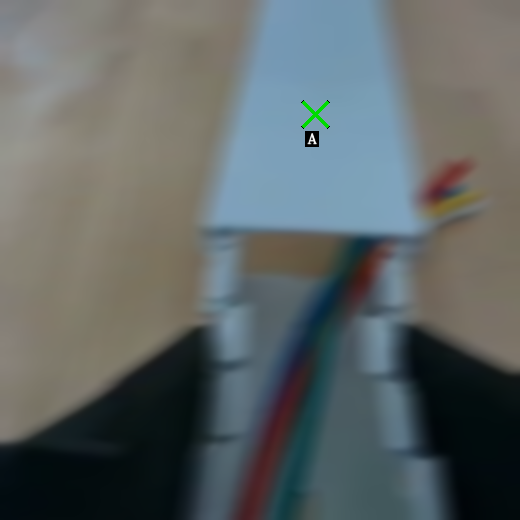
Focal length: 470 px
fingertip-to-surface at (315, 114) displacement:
3 mm right, then 50 mm up, then 43 mm forward
